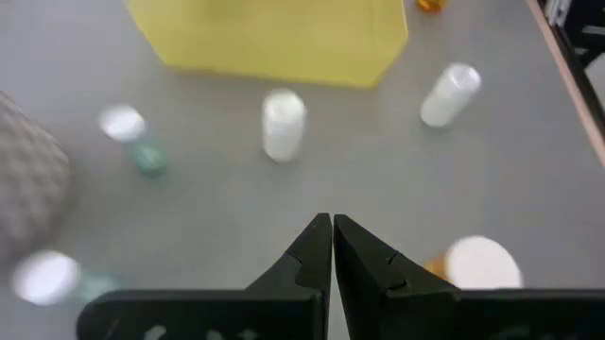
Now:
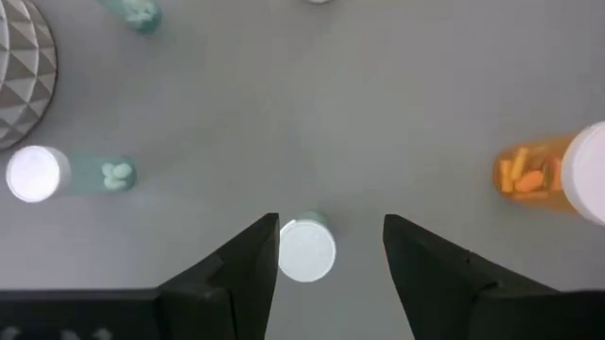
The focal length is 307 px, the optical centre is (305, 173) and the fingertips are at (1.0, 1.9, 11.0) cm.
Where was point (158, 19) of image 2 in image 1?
[164, 168]
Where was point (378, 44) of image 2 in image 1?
[325, 188]
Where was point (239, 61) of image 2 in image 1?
[222, 199]
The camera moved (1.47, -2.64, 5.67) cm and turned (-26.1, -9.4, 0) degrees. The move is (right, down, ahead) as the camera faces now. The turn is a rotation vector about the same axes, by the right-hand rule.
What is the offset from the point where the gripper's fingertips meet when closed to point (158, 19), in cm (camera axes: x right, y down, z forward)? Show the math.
In image 1: (164, 168)
Lens distortion: small
Without the rotation = (164, 168) rotated by (26.1, 9.4, 0) degrees = (209, 21)
Parallax in x = 209 - 158 = 51 px
Pixels from centre = 209 - 305 = -96 px
Depth = (focal length * move right - pixels from centre * move ahead) / parallax = (307 * 1.47 - (-96) * 5.67) / 51 = (451.29 - (-544.32)) / 51 = 995.61 / 51 = 19.5 cm
Right of the camera: about -9.5 cm
Down from the camera: about -9.9 cm
Offset = (right, down, depth) - fingertips = (-9.5, -9.9, 19.5) - (1.0, 1.9, 11.0) = (-10.5, -11.8, 8.5) cm
Would closing now pinch that exact spot? no
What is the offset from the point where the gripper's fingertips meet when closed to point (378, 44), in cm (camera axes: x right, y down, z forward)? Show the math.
In image 1: (325, 188)
Lens distortion: small
Without the rotation = (325, 188) rotated by (26.1, 9.4, 0) degrees = (382, 39)
Parallax in y = 39 - 44 = -5 px, too small to triangulate
Depth by eye: about 18.6 cm
Right of the camera = (x - centre x) * depth / focal length = (378 - 305) * 18.6 / 307 = 4.4 cm
Down from the camera = (y - centre y) * depth / focal length = (44 - 173) * 18.6 / 307 = -7.8 cm
Offset = (right, down, depth) - fingertips = (4.4, -7.8, 18.6) - (1.0, 1.9, 11.0) = (3.4, -9.7, 7.6) cm
Would closing now pinch that exact spot? no
